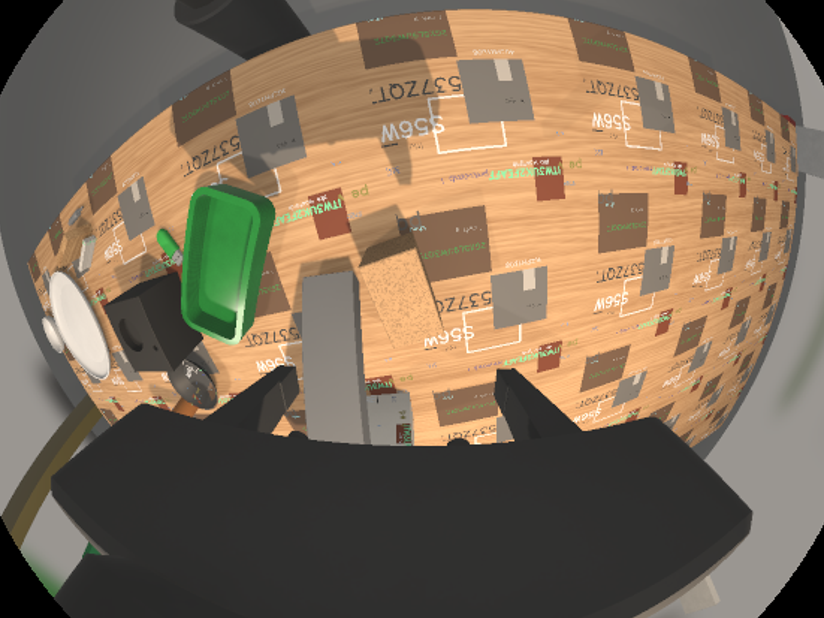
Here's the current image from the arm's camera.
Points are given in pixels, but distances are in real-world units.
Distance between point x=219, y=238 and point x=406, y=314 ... 0.183 meters
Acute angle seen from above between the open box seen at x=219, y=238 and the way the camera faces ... 27°
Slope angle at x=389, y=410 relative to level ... 90°
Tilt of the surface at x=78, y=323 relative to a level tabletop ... 0°
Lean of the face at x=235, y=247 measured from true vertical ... 90°
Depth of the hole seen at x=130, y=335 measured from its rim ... 0.009 meters
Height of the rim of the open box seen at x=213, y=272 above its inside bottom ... 0.023 meters
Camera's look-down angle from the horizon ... 63°
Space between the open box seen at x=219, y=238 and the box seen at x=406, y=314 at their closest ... 0.084 meters
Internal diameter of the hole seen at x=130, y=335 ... 0.039 meters
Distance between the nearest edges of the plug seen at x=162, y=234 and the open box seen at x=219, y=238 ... 0.018 meters
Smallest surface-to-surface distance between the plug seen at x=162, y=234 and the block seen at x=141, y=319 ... 0.012 meters
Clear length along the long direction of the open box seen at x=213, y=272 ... 0.126 meters
